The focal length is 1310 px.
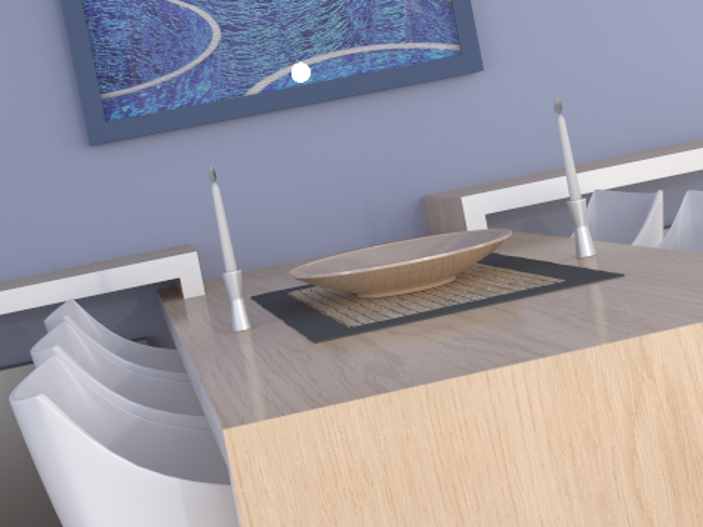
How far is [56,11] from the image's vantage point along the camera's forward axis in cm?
395

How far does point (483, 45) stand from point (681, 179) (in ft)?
2.62

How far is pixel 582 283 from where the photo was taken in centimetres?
244

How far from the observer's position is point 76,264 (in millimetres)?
4002

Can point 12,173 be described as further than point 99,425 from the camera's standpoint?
Yes

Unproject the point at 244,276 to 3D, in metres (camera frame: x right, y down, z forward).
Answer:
(-0.32, 0.04, 3.95)

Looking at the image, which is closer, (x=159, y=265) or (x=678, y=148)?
(x=159, y=265)

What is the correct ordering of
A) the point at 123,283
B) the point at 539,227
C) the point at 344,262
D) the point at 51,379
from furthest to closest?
1. the point at 539,227
2. the point at 123,283
3. the point at 344,262
4. the point at 51,379

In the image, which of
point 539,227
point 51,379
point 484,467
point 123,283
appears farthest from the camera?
point 539,227

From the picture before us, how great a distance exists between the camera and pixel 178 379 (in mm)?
3052

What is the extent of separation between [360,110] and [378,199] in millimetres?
287

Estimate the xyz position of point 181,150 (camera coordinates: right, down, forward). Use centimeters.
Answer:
(-53, -35, 404)

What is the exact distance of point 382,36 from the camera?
13.3 ft

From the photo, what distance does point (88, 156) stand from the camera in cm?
399

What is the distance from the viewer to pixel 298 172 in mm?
4112

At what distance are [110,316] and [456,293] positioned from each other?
5.54ft

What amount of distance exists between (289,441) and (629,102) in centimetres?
282

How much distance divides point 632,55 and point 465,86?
0.57 metres

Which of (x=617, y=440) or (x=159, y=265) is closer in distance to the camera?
(x=617, y=440)

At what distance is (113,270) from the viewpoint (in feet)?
11.7

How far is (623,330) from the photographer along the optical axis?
75.6 inches

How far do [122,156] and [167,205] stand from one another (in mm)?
207

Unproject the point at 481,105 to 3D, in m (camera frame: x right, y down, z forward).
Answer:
(0.42, -0.51, 4.21)
